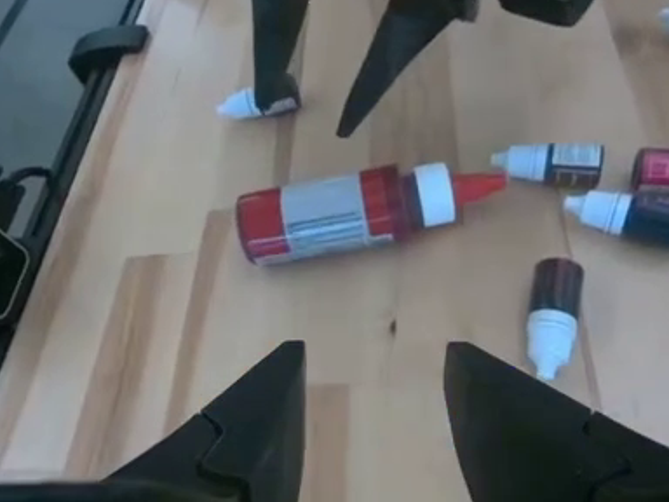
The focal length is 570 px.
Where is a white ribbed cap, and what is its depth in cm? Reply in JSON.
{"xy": [431, 175], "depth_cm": 25.0}
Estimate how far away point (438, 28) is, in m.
0.234
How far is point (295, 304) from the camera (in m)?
0.263
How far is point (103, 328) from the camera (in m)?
0.282
